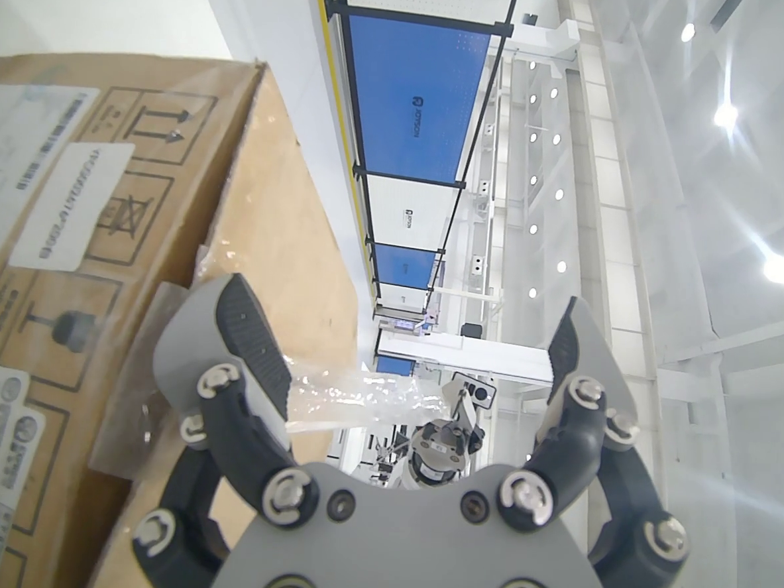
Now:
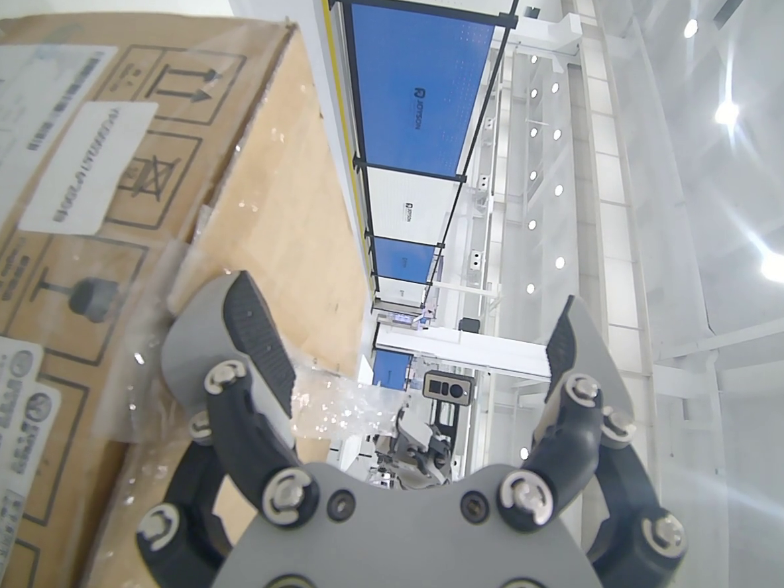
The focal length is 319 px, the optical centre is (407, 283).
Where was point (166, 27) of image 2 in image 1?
[145, 69]
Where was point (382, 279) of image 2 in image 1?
[384, 285]
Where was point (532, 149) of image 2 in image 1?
[532, 154]
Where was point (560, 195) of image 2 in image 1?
[560, 200]
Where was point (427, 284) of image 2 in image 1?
[429, 290]
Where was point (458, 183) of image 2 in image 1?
[457, 190]
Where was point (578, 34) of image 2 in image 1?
[576, 40]
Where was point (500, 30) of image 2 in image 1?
[496, 38]
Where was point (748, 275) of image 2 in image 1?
[751, 277]
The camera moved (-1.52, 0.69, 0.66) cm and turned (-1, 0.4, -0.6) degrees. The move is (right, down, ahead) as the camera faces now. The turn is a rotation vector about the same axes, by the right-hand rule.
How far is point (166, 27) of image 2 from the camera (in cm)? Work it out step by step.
In image 1: (145, 69)
Lens distortion: too large to triangulate
Depth by eye: about 11.2 cm
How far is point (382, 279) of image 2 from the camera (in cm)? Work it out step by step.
In image 1: (384, 285)
Lens distortion: small
Corrected for the turn = (384, 285) rotated by (1, -0.4, 0.6) degrees = (382, 279)
Shift in x = 382 - 382 = 0 px, too small to triangulate
Depth by eye: about 547.1 cm
